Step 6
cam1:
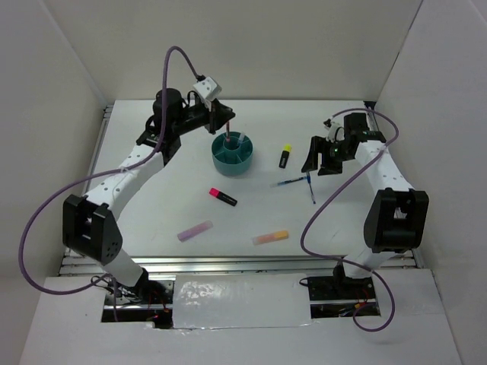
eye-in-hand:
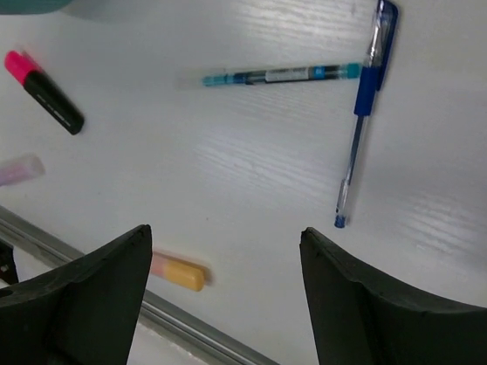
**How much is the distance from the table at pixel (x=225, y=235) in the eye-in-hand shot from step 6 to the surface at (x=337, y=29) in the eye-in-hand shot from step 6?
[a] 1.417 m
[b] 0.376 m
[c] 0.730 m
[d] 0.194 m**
d

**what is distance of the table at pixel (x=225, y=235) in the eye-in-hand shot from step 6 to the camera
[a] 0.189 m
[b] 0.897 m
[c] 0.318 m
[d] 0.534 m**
c

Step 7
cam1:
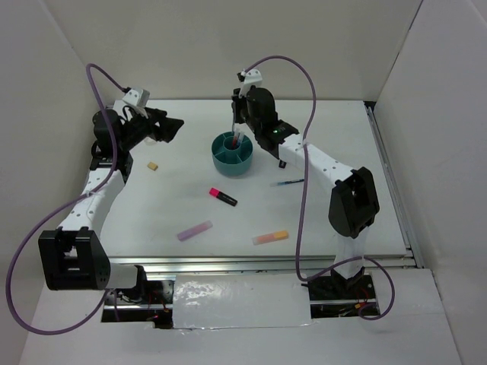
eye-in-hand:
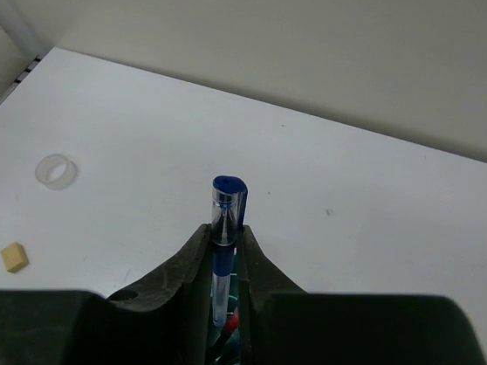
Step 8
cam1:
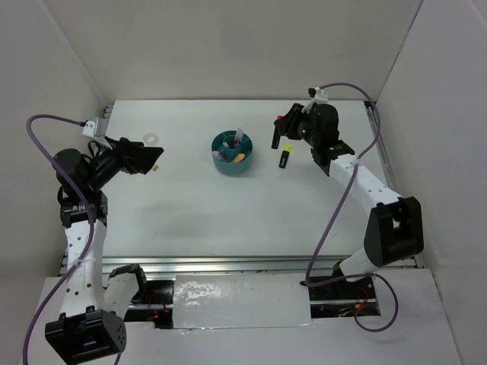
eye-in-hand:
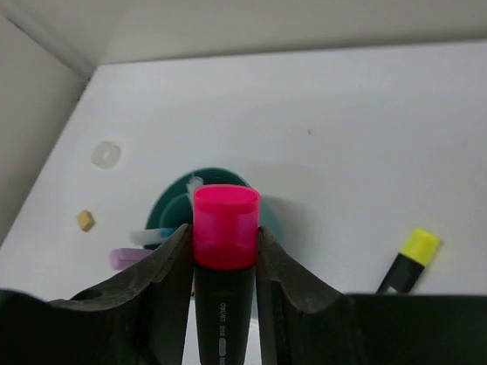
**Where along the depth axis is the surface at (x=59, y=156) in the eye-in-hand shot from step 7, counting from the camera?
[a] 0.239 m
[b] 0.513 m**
b

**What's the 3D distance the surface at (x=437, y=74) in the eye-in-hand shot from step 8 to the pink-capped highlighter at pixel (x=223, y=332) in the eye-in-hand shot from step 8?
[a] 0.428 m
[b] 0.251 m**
a

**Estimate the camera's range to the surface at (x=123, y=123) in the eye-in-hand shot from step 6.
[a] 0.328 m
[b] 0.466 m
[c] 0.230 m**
a

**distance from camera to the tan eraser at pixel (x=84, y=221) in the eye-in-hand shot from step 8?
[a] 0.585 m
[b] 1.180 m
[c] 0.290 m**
a

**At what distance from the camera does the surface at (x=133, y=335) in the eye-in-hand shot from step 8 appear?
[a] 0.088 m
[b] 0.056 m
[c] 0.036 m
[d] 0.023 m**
b

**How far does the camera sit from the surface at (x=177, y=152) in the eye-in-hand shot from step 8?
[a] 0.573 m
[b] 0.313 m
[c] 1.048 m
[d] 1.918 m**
a

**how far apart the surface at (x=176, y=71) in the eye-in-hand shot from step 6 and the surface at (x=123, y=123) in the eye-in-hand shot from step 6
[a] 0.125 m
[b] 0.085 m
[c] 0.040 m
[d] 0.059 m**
b

